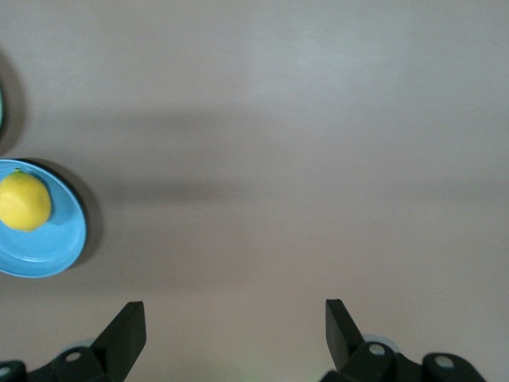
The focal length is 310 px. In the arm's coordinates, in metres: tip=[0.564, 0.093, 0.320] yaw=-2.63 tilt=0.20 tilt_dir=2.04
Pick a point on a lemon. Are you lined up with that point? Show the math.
Lemon: pixel (25, 202)
Going straight down, the gripper lands at: (248, 167)
Offset right in the picture ≈ -0.315 m
Offset up in the picture ≈ -0.036 m
Picture right, in the arm's axes = (cos(yaw), sin(yaw)) = (cos(-2.63), sin(-2.63)) = (-0.872, -0.490)
Picture up, in the arm's axes = (-sin(yaw), cos(yaw)) = (0.490, -0.872)
Move = offset right × picture right + offset up × picture up = -0.315 × (-0.872, -0.490) + (-0.036) × (0.490, -0.872) = (0.257, 0.186) m
Goal = tip + move = (0.564, 0.093) + (0.257, 0.186) = (0.821, 0.279) m
Length of the move = √(0.257² + 0.186²) = 0.317 m
Lined up (within 0.02 m)? 0.317 ≥ 0.02, so no
